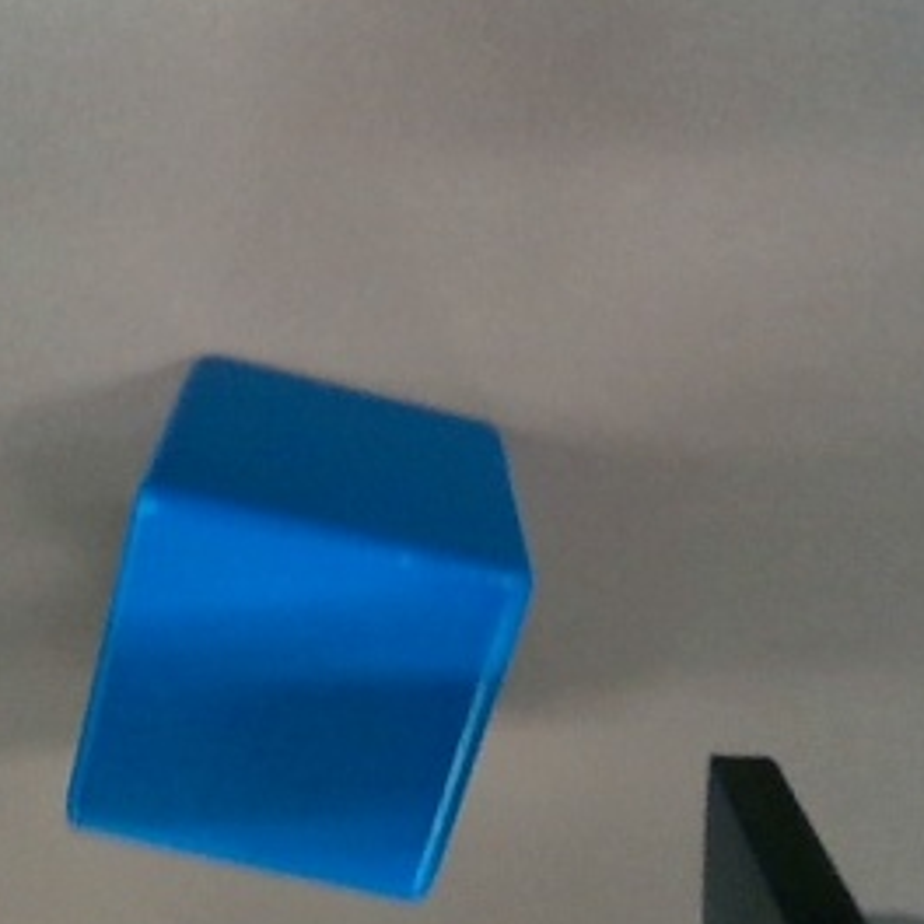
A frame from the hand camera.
Am I right that the blue block near 320,596 is wider than 95 mm? Answer yes or no.
No
distance from camera to the blue block near 320,596, in millimetres? Leave out the unit.
165
